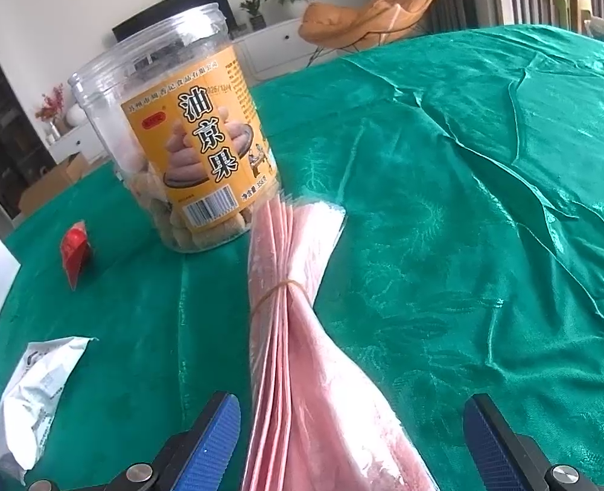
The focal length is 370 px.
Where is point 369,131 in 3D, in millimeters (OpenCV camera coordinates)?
(56, -101, 311)

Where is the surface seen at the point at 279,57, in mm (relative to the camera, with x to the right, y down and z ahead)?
(-198, -1395, 2515)

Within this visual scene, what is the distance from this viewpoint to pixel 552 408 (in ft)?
0.345

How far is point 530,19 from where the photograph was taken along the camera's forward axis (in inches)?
64.01

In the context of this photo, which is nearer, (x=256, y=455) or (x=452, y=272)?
(x=256, y=455)

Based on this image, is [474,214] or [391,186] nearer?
[474,214]

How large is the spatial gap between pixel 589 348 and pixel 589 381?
0.052ft

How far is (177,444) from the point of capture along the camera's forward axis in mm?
80

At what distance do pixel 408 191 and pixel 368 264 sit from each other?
6.6 centimetres

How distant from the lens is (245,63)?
250.0cm

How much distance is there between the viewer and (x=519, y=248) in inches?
6.55

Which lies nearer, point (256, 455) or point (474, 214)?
point (256, 455)

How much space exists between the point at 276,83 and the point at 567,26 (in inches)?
74.40

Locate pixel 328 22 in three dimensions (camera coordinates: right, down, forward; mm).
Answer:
(107, -1269, 1838)

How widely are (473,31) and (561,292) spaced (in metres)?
0.597

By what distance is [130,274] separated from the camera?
0.272 meters

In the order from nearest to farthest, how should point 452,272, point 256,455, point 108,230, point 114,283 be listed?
point 256,455
point 452,272
point 114,283
point 108,230

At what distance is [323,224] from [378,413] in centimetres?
10.9

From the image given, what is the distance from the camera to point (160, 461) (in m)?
0.073

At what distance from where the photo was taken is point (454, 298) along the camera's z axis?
0.523 feet

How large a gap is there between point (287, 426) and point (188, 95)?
17.7 centimetres

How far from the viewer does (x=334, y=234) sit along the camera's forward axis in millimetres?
207

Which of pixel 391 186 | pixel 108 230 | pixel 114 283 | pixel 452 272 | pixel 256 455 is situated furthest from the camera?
pixel 108 230
